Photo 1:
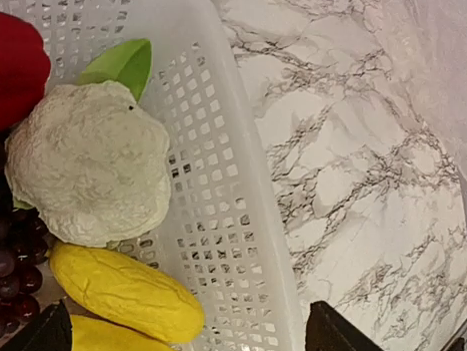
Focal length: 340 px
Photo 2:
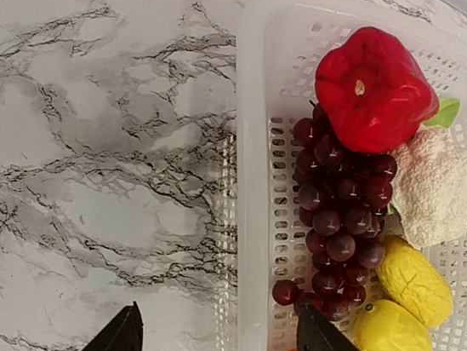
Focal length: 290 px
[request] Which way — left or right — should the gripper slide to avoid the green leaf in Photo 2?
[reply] Left.
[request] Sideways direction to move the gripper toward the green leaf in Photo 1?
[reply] Left.
